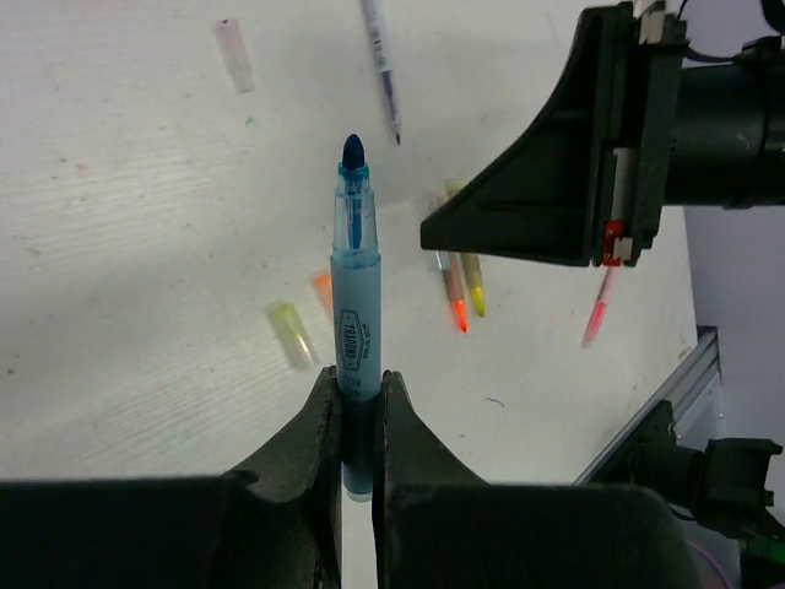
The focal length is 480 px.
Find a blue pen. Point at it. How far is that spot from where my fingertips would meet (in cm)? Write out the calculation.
Where the fingertips would meet: pixel (373, 377), depth ≈ 14.8 cm
Blue pen: pixel (356, 260), depth ≈ 10.0 cm
Forward = object depth - fingertip depth = 10.0 - 14.8 = -4.8 cm
Right of the fingertips ≈ -0.1 cm
Down from the fingertips ≈ -3.2 cm
Straight-line distance = sqrt(forward^2 + right^2 + down^2) = sqrt((-4.8)^2 + (-0.1)^2 + (-3.2)^2) = 5.8 cm
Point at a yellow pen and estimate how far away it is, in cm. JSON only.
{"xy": [472, 273], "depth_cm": 36.1}
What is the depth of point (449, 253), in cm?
34.6
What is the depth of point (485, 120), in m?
0.38
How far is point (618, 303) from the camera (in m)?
0.53
